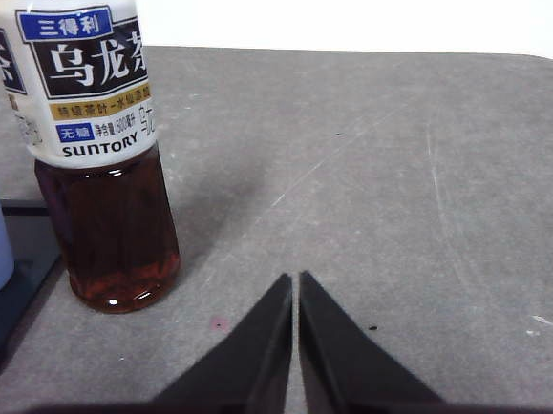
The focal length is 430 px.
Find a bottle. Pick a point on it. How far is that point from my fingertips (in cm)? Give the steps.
Where the fingertips would meet: at (296, 287), depth ~ 12.3 cm
Bottle: at (61, 23), depth ~ 16.6 cm
Forward = object depth - fingertip depth = 16.6 - 12.3 = 4.3 cm
Right of the fingertips ~ -9.0 cm
Down from the fingertips ~ -9.1 cm
Distance = sqrt(forward**2 + right**2 + down**2) = sqrt(4.3**2 + (-9.0)**2 + (-9.1)**2) = 13.5 cm
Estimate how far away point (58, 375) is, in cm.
21.8
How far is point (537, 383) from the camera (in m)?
0.222
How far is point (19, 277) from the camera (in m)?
0.266
